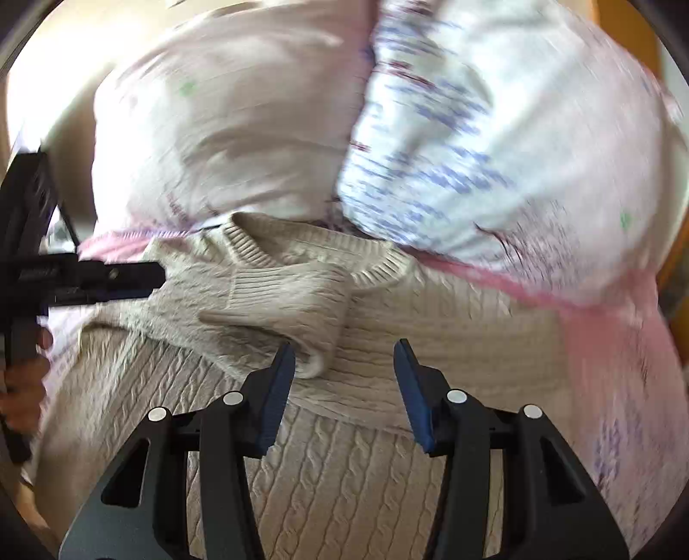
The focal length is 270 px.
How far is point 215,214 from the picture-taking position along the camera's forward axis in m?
0.29

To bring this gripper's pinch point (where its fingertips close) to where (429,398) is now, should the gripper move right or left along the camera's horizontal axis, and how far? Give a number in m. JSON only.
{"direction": "right", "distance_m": 0.024}

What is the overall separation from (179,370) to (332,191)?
0.23 meters

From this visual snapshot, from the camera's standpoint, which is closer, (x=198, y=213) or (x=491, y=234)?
(x=491, y=234)

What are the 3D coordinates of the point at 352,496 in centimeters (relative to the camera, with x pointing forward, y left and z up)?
(11.7, -0.5, -12.7)

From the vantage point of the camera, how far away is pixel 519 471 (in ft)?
0.13

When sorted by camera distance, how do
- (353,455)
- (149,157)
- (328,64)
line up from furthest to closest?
1. (149,157)
2. (328,64)
3. (353,455)

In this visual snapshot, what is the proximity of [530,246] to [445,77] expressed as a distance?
175mm

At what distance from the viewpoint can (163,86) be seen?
19.5 cm

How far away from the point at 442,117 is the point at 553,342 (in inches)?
8.59

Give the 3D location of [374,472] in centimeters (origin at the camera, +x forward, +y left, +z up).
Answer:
(12.9, -1.9, -11.6)

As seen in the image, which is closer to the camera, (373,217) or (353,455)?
(353,455)

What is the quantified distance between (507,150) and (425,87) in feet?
0.29

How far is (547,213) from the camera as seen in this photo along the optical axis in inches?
7.10

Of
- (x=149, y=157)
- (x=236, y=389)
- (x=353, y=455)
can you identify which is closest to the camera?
(x=353, y=455)

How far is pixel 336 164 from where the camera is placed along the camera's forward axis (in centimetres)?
26.6

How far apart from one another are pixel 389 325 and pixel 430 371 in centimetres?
13.1

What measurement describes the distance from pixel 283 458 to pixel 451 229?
23.1 cm

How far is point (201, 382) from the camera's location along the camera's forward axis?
0.17 m

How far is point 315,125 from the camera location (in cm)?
23.8

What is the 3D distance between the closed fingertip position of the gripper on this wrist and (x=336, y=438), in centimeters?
6.7

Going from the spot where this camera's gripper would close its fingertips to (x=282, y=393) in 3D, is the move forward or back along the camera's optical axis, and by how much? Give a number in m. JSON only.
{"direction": "back", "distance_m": 0.041}

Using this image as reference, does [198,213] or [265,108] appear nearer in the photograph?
[265,108]

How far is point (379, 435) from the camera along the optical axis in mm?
148

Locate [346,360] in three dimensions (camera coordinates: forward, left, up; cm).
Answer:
(18.9, -0.2, -5.9)

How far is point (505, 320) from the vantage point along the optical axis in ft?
0.66

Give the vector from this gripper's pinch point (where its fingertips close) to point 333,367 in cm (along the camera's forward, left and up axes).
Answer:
(5.5, 0.8, -2.6)
